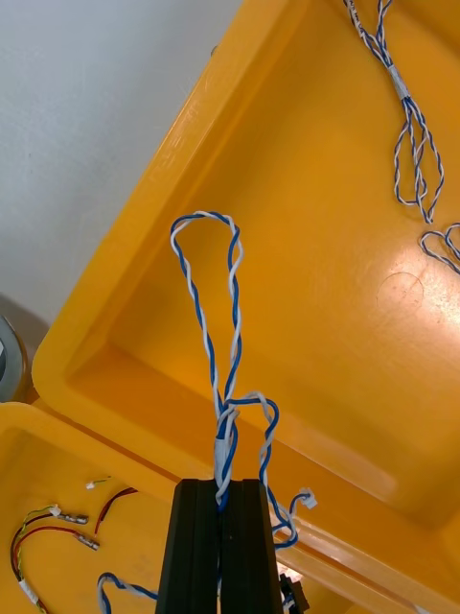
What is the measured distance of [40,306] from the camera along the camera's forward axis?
25.3cm

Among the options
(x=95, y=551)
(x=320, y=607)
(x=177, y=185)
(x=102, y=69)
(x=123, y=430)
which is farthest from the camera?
(x=320, y=607)

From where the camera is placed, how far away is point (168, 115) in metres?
0.23

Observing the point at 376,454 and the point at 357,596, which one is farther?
the point at 376,454

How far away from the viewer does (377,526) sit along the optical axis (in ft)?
0.85

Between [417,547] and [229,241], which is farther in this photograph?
[417,547]

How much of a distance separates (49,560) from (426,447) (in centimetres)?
30.6

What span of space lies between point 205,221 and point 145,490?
163 millimetres

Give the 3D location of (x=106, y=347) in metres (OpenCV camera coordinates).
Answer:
(-0.076, 0.027, 0.250)

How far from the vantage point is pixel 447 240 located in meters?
0.24

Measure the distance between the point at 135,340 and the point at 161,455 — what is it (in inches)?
3.22

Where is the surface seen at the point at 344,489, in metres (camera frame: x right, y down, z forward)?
(0.090, 0.135, 0.276)

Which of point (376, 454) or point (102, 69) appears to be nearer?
point (102, 69)

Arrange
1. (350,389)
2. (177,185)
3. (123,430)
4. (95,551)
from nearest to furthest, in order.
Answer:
(177,185)
(123,430)
(350,389)
(95,551)

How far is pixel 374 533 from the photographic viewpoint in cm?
25.0

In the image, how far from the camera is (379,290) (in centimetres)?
25.2

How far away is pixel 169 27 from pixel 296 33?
0.07 metres

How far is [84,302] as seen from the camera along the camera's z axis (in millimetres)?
183

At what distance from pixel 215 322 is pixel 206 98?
0.14 m

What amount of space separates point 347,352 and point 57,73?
253 mm

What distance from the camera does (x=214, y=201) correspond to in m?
0.24

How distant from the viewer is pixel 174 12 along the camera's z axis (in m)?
0.21

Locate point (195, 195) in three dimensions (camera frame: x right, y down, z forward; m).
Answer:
(-0.017, -0.069, 0.236)
